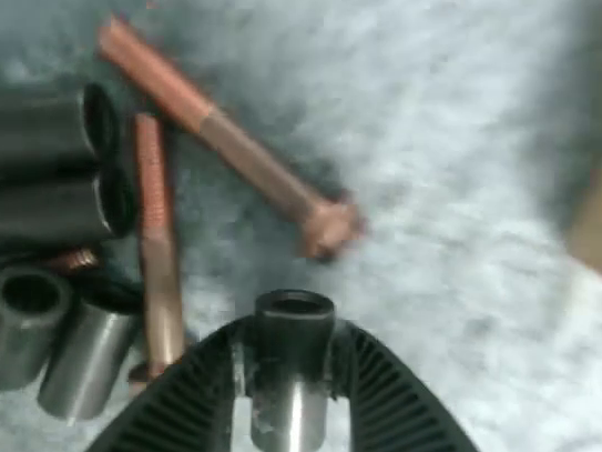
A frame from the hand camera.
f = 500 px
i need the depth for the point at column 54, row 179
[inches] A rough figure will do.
Around 5 inches.
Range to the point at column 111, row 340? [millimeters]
Around 124 millimeters.
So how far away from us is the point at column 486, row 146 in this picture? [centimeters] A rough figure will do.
Around 12 centimeters.
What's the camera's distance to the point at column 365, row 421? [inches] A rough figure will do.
Around 4 inches.
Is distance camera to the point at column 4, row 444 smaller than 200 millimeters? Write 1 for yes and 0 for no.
1
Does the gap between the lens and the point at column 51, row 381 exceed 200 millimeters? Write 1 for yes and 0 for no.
0
